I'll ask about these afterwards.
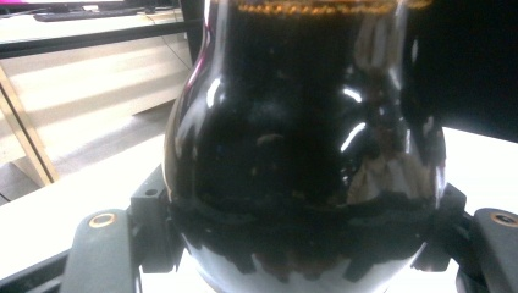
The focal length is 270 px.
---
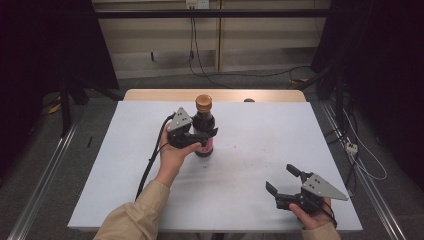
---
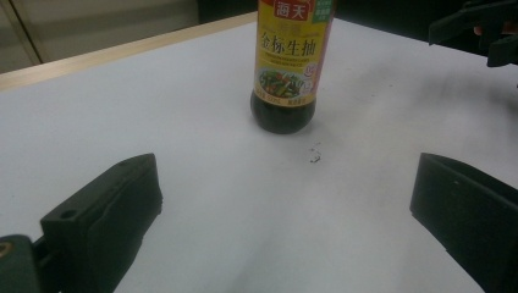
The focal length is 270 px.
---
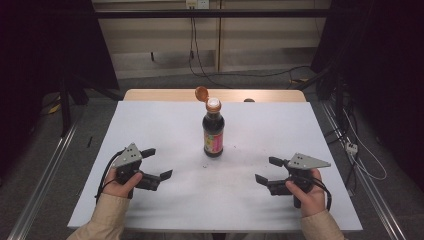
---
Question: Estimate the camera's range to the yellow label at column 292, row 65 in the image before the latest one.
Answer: 8.4 in.

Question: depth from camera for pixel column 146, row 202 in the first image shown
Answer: 2.8 in.

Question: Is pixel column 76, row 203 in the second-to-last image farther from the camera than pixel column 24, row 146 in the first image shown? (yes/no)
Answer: No.

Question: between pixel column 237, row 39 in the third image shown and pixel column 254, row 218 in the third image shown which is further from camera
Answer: Pixel column 237, row 39 in the third image shown.

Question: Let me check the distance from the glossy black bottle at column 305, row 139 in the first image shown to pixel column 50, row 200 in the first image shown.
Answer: 14.8 in.

